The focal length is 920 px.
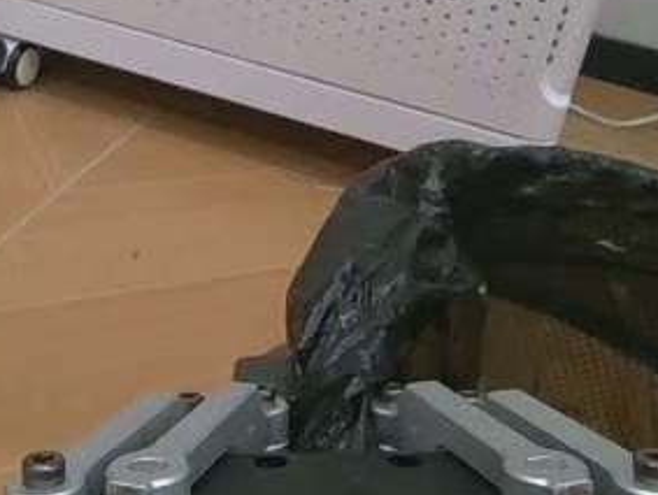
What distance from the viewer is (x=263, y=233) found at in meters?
0.768

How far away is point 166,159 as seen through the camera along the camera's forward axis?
83.8cm

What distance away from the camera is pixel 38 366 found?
1.922 feet

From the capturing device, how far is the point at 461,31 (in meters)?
0.741

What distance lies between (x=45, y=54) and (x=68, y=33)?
0.126m

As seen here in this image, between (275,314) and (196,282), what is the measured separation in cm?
6.8

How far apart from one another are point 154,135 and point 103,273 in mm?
229

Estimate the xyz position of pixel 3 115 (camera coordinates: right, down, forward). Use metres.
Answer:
(-0.312, -0.126, 0.851)

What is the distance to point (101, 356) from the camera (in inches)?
23.85

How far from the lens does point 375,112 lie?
79.7 cm

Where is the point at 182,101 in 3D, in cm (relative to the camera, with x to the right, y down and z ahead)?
(-15.4, -15.4, 94.5)

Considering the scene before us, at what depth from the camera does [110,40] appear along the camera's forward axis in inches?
32.91

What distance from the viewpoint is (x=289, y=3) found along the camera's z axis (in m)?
0.770

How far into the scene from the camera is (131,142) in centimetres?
85.1

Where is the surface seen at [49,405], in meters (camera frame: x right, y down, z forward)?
(-0.171, 0.097, 0.562)
